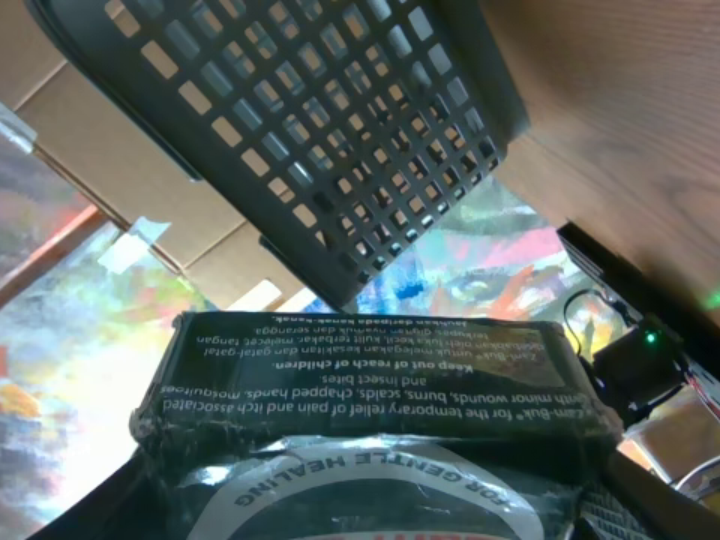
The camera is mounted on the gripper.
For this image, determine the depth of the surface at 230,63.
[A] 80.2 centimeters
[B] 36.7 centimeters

B

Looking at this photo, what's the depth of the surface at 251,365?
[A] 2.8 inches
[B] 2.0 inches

A

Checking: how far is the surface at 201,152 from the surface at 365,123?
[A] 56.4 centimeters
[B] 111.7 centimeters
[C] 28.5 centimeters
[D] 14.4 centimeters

D

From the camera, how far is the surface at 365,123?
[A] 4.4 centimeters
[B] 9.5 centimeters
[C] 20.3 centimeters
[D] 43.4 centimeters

D

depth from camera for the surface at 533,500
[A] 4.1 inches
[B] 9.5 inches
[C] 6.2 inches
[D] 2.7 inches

D

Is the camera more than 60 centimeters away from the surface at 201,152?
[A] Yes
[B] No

B

